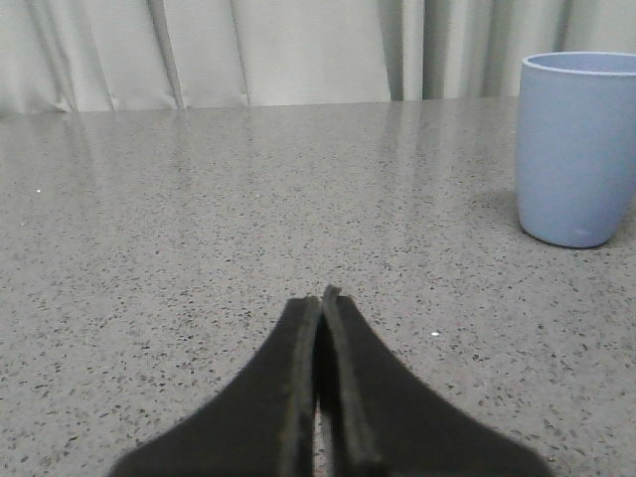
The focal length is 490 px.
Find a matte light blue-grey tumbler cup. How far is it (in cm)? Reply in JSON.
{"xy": [576, 149], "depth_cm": 26.3}
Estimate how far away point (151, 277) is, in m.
0.281
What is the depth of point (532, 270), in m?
0.276
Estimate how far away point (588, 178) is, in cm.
26.9
